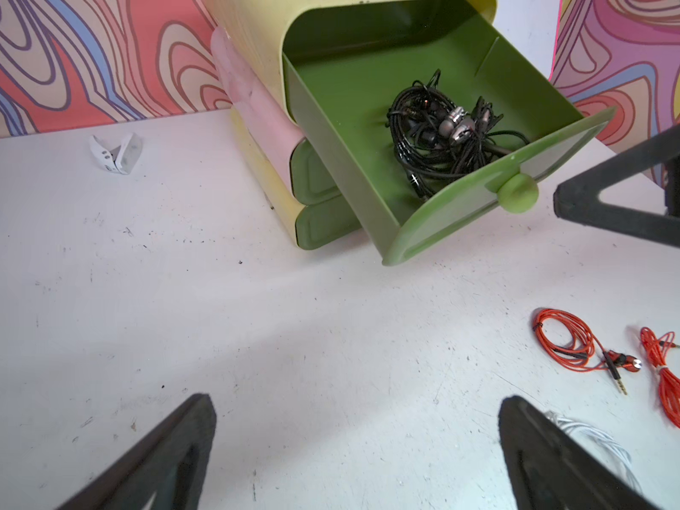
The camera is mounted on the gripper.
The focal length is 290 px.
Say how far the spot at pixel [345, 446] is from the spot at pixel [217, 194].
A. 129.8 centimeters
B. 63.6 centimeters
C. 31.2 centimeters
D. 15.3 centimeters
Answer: C. 31.2 centimeters
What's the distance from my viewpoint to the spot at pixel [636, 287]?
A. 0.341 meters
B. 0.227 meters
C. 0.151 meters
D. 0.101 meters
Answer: A. 0.341 meters
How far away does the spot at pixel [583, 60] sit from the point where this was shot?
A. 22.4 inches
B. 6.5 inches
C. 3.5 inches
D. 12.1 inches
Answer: A. 22.4 inches
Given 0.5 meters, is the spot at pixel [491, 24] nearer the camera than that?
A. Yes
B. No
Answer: A. Yes
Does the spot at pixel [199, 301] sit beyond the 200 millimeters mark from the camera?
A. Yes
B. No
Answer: A. Yes
